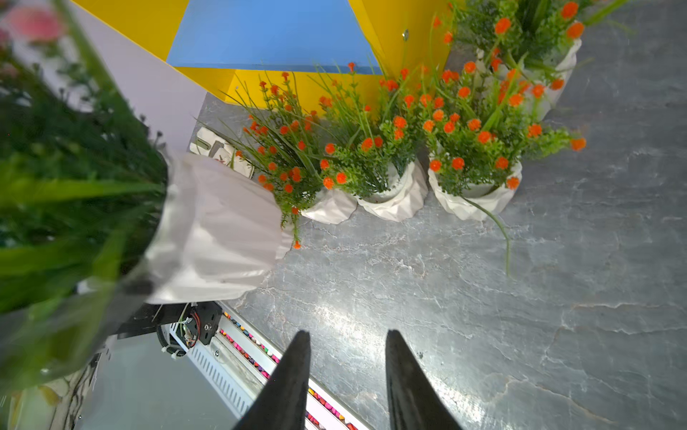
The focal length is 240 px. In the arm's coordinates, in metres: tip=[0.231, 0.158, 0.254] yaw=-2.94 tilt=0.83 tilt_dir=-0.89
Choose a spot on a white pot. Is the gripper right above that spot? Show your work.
White pot: pixel (497, 199)
Spot straight below the gripper: (433, 298)
Offset right in the picture ≈ 0.076 m
Offset up in the picture ≈ 0.092 m
Picture right, in the arm's axes = (cos(yaw), sin(yaw)) = (cos(-2.94), sin(-2.94)) = (-0.980, -0.200)
Picture up, in the arm's axes = (-sin(yaw), cos(yaw)) = (0.200, -0.980)
Move = offset right · picture right + offset up · picture up = 0.076 · (-0.980, -0.200) + 0.092 · (0.200, -0.980) = (-0.056, -0.105) m
Goal = tip + move = (0.231, 0.158) + (-0.056, -0.105) = (0.175, 0.053) m
Distance to move = √((-0.056)² + (-0.105)²) = 0.119 m
Lined up (within 0.02 m)? 0.119 ≥ 0.02, so no
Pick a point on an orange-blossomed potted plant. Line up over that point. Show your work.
Orange-blossomed potted plant: pixel (368, 165)
Spot straight below the gripper: (433, 298)
Offset right in the picture ≈ -0.028 m
Offset up in the picture ≈ 0.118 m
Picture right, in the arm's axes = (cos(yaw), sin(yaw)) = (cos(-2.94), sin(-2.94)) = (-0.980, -0.200)
Picture up, in the arm's axes = (-sin(yaw), cos(yaw)) = (0.200, -0.980)
Move = offset right · picture right + offset up · picture up = -0.028 · (-0.980, -0.200) + 0.118 · (0.200, -0.980) = (0.051, -0.110) m
Goal = tip + move = (0.231, 0.158) + (0.051, -0.110) = (0.282, 0.048) m
Distance to move = √(0.051² + (-0.110)²) = 0.121 m
Already lined up (within 0.02 m)? 0.121 ≥ 0.02, so no
